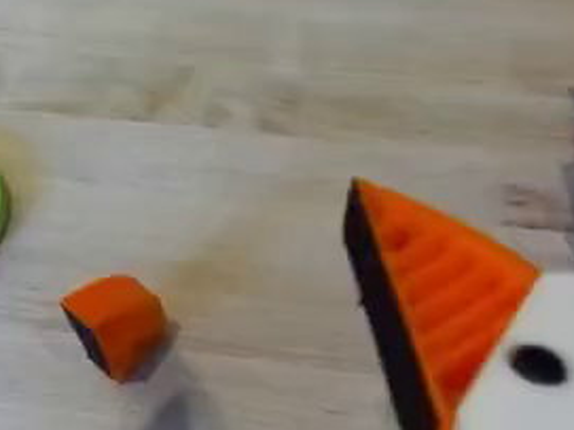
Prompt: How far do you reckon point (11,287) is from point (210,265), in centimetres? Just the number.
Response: 11.1

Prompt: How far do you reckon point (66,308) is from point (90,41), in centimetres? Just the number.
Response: 23.6

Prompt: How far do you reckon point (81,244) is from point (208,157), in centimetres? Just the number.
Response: 9.2

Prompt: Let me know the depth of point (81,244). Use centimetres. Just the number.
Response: 42.9

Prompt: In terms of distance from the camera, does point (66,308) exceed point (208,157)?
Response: no

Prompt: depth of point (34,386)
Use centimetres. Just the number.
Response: 39.3

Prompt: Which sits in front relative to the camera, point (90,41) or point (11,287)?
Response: point (11,287)

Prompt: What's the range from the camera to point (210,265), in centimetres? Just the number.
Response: 43.0

